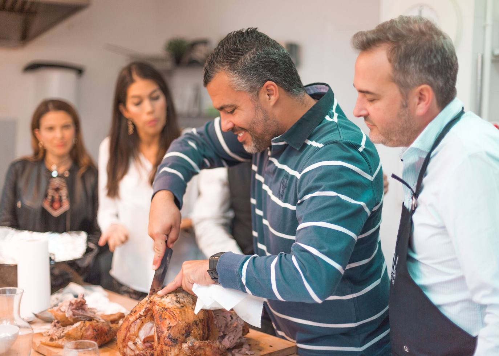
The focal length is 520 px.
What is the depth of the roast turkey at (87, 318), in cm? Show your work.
Edge pixels: (51, 313), (124, 313)
Actual size ≈ 19.9 cm
Size in the image = 124 - 51 = 73 px
Distance from the camera = focal length · actual size / size in the image = 520 · 19.9 / 73 = 141.8 cm
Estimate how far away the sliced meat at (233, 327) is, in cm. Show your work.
Edge pixels: (229, 311), (229, 349)
Actual size ≈ 9.9 cm
Size in the image = 349 - 311 = 38 px
Distance from the camera = focal length · actual size / size in the image = 520 · 9.9 / 38 = 135.5 cm
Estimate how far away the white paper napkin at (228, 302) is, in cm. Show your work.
Edge pixels: (192, 290), (263, 305)
Actual size ≈ 17.3 cm
Size in the image = √((263 - 192)² + (305 - 290)²) = 73 px
Distance from the camera = focal length · actual size / size in the image = 520 · 17.3 / 73 = 123.2 cm
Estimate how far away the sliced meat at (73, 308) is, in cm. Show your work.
Edge pixels: (48, 310), (99, 319)
Actual size ≈ 14.2 cm
Size in the image = √((99 - 48)² + (319 - 310)²) = 52 px
Distance from the camera = focal length · actual size / size in the image = 520 · 14.2 / 52 = 142.0 cm
